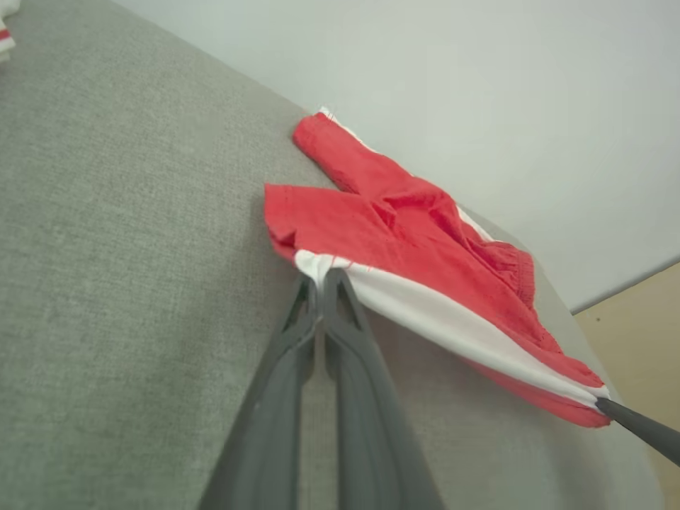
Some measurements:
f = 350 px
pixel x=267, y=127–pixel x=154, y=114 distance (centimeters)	10
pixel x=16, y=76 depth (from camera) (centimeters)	16
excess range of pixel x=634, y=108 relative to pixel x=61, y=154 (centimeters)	54
